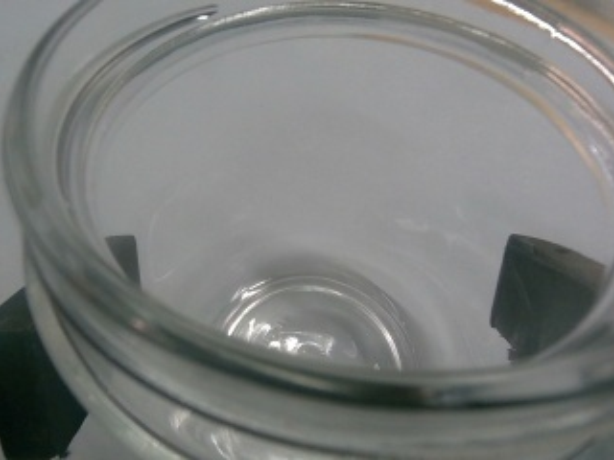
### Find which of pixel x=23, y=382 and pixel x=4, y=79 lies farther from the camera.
pixel x=4, y=79

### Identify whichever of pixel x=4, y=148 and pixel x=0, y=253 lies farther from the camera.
pixel x=4, y=148

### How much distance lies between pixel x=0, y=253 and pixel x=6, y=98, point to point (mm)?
100

